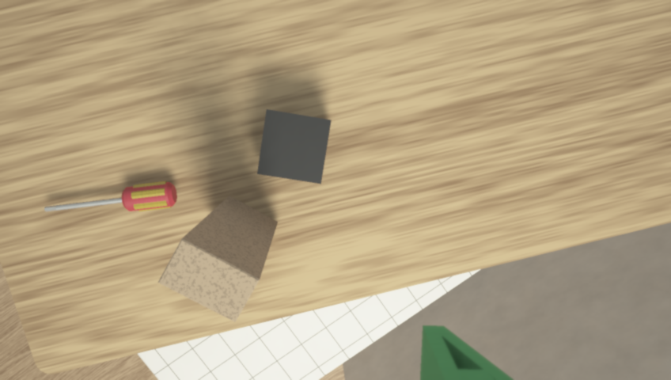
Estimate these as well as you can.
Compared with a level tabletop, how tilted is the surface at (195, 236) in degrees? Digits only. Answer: 90
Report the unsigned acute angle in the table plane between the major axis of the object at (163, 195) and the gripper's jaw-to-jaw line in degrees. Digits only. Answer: 7
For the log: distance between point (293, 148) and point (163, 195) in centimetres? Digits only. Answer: 12.2
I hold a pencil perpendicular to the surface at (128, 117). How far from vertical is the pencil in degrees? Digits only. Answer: 0
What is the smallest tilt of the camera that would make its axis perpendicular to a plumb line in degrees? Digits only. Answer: 82
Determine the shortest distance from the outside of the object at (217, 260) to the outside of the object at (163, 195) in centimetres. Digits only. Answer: 3.7
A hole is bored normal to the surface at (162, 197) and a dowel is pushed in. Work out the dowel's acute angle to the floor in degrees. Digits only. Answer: 82
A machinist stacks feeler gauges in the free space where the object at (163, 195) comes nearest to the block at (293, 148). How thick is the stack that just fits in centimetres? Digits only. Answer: 7.8
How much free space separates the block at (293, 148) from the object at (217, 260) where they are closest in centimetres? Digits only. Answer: 3.6
